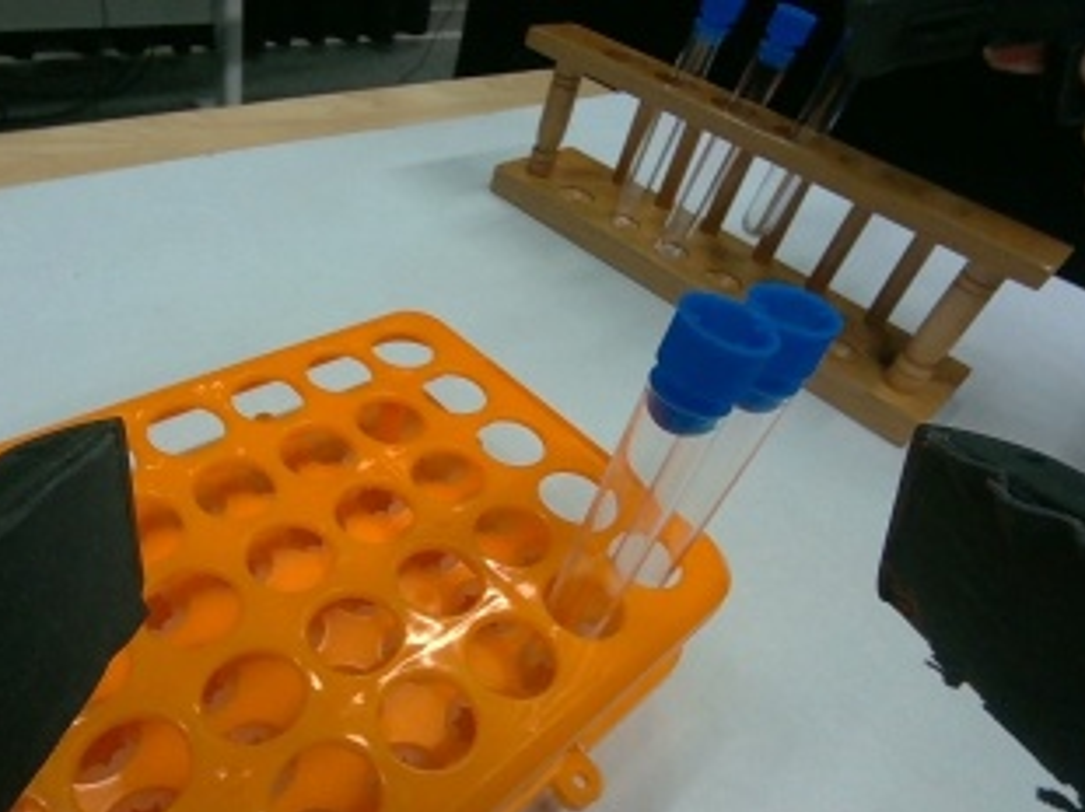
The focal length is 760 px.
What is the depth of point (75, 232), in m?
0.319
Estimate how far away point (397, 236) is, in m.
0.363
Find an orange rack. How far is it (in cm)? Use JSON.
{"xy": [351, 691], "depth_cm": 13.9}
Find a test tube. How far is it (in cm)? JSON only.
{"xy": [719, 344], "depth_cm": 11.2}
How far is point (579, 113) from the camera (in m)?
0.536
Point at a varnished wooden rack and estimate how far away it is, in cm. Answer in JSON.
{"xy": [887, 376], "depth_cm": 31.7}
